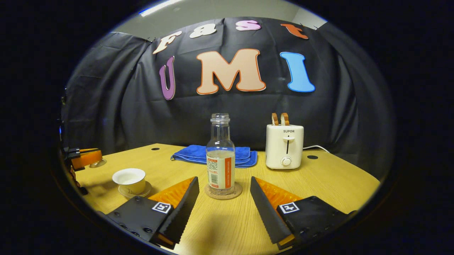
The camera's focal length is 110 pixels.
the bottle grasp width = 5.3 centimetres
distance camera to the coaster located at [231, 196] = 20.9 centimetres
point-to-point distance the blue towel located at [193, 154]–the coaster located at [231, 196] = 32.0 centimetres
